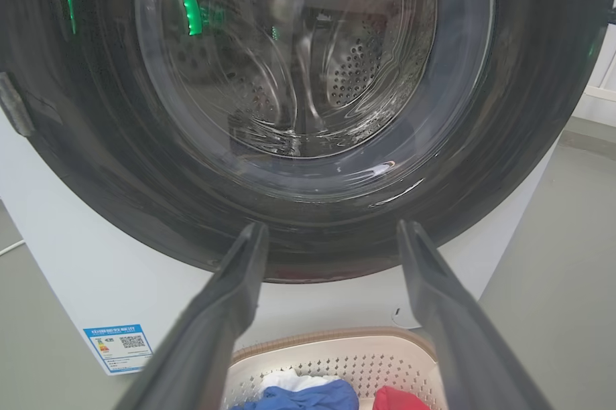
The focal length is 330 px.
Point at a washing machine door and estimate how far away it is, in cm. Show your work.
Pixel: (122, 179)
Edges: (16, 130), (562, 130)
Apparent size = 562 - 16 = 546 px
True size ≈ 47.7 cm
Depth = focal length × true size / apparent size = 330 × 47.7 / 546 = 28.8 cm
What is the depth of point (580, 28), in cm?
27.9
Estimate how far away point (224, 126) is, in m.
0.335
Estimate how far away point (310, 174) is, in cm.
38.2
